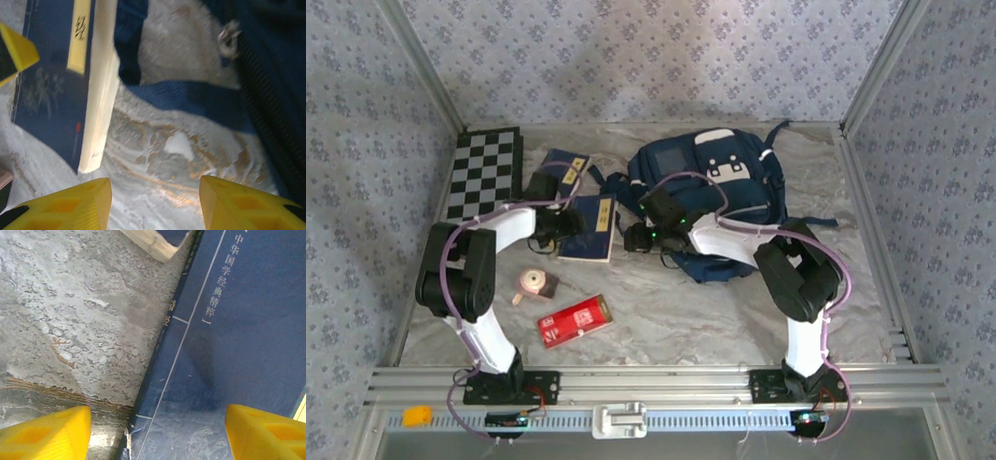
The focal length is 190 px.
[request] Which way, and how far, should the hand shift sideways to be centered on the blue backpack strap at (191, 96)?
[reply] My estimate is 23 millimetres to the right.
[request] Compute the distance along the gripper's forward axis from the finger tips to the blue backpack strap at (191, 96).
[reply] 46 millimetres ahead.
